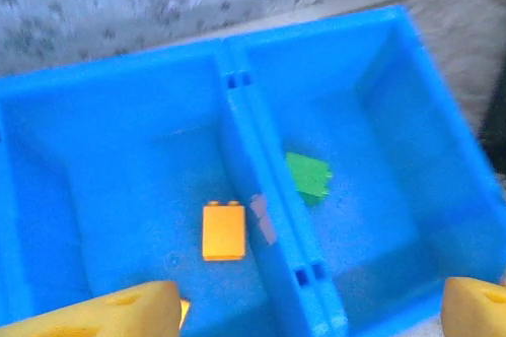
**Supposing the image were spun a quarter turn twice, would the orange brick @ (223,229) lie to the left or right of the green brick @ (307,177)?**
right

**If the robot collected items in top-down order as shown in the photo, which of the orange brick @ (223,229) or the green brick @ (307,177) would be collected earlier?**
the green brick

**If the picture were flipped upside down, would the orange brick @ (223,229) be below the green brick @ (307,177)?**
no

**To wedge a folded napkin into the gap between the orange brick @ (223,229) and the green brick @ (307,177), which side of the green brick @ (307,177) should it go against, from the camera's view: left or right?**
left

